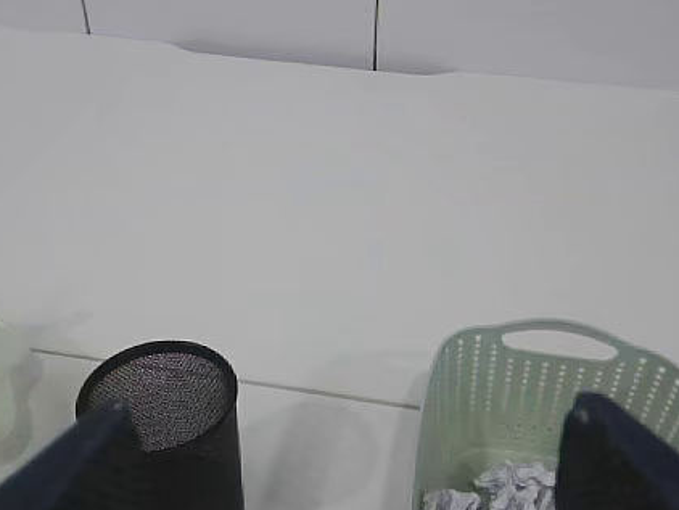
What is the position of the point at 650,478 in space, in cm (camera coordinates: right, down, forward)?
(3.5, 2.5, 9.0)

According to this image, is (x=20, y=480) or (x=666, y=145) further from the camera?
(x=666, y=145)

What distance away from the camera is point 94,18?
3.609 feet

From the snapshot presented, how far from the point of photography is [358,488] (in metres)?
0.50

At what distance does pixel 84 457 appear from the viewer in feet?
0.32

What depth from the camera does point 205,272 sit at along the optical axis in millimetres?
683

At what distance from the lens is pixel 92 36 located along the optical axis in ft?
3.67

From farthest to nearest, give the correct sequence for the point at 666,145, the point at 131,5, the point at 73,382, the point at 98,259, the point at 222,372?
the point at 131,5 → the point at 666,145 → the point at 98,259 → the point at 73,382 → the point at 222,372

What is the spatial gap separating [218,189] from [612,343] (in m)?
0.44

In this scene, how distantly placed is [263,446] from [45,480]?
0.45 metres

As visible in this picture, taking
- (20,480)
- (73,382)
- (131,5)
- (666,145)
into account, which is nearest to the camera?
(20,480)

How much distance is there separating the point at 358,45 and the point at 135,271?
0.49 metres

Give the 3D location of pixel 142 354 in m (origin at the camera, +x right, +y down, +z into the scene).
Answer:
(-0.112, 0.057, 0.453)

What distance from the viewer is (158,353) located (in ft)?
1.49

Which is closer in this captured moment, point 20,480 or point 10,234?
point 20,480

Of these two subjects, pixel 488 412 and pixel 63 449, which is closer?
pixel 63 449

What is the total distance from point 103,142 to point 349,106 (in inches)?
11.20

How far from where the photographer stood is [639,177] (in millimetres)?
808

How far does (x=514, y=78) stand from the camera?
100.7cm

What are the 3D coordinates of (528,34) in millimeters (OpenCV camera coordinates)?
(232, -270, 967)

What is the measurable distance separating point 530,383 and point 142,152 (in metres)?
0.53

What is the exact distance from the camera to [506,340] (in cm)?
60.4

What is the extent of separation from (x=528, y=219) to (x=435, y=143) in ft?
0.55
